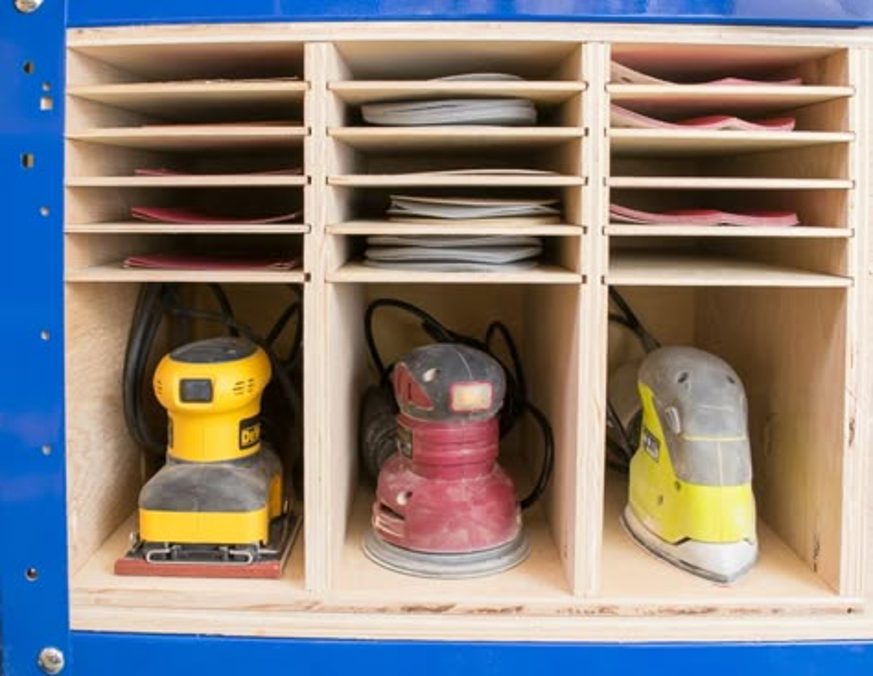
Quick one: the vertical divider board at pixel <317, 326> or the red orbital sander at pixel <446, 470>, which is bigger?
(A) the vertical divider board
(B) the red orbital sander
A
the depth at the vertical divider board at pixel <317, 326>?
(A) 1327 millimeters
(B) 481 millimeters
(C) 675 millimeters
(D) 946 millimeters
D
